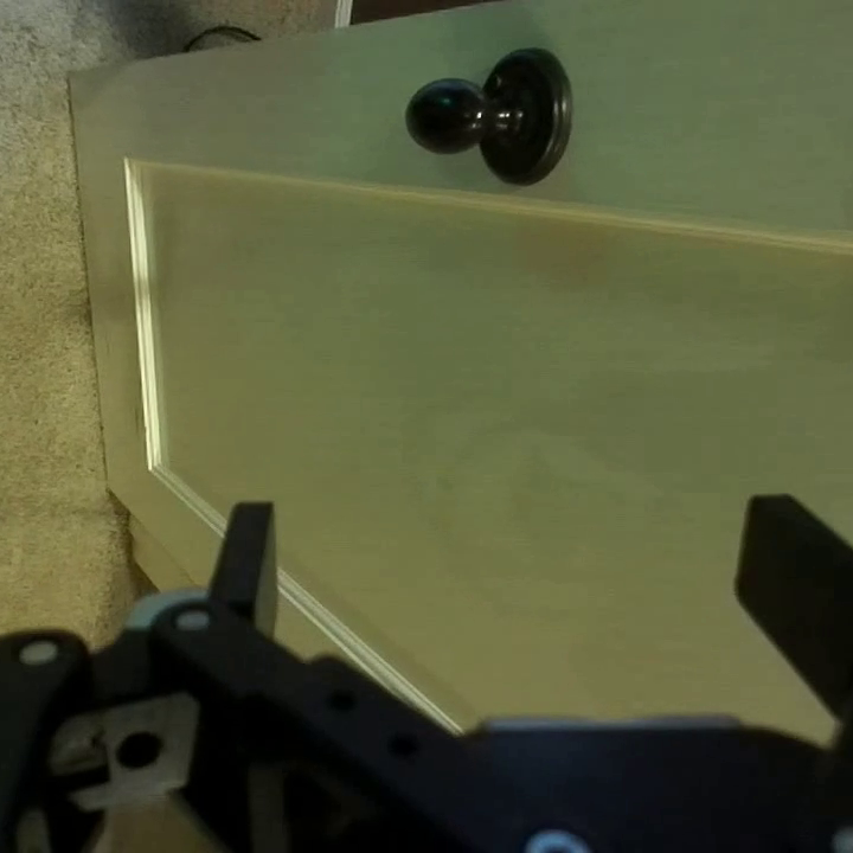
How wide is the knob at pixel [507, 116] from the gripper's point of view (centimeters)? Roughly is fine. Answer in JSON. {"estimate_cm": 8}
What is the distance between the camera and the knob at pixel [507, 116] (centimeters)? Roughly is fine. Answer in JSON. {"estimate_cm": 47}
